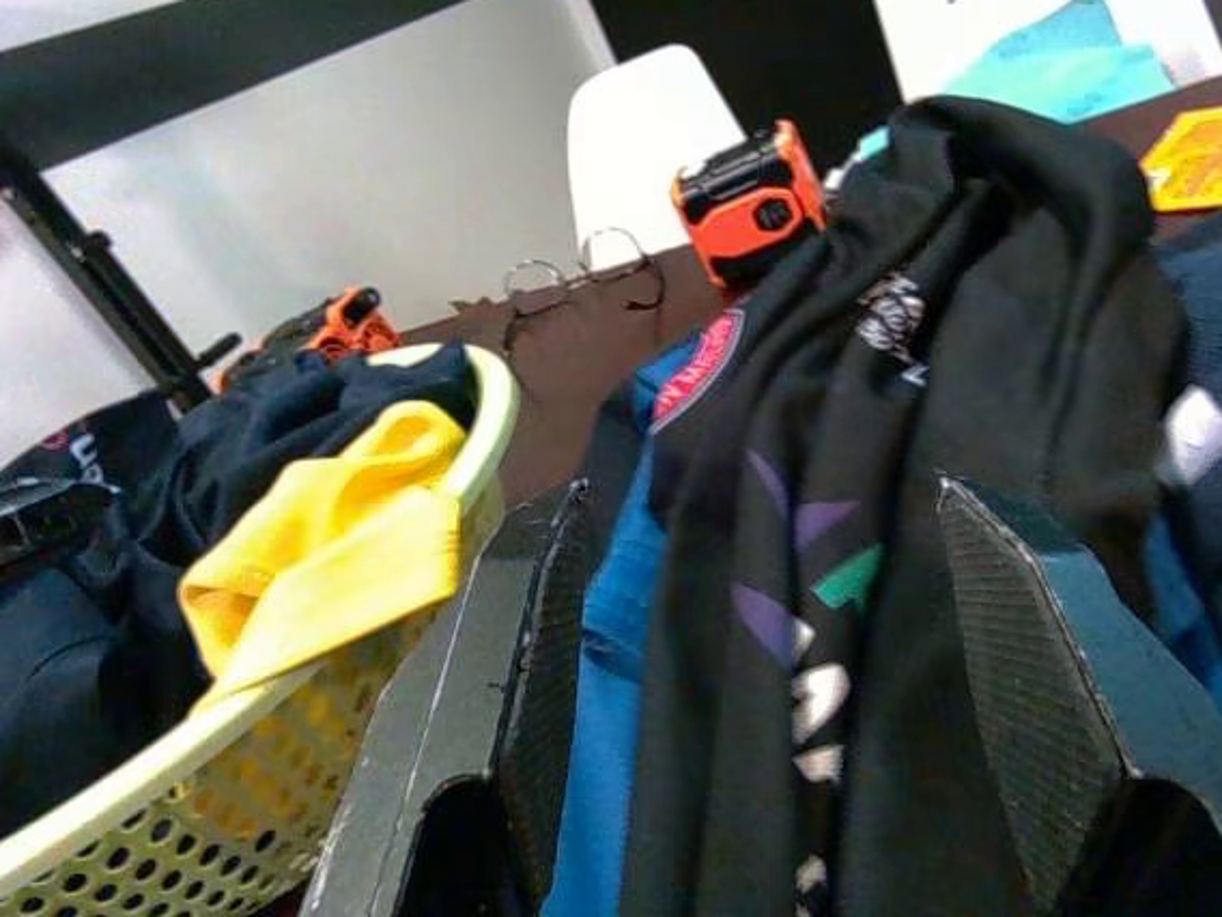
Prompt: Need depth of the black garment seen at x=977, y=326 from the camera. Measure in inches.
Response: 7.9 inches, roughly.

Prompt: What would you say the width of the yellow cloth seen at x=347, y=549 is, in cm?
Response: Something like 8.0 centimeters.

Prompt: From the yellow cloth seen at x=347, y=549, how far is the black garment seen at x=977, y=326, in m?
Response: Estimated: 0.176 meters.

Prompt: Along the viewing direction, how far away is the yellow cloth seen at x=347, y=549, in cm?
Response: 24.3 centimeters or so.

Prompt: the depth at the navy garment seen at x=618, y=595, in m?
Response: Roughly 0.229 meters from the viewpoint.

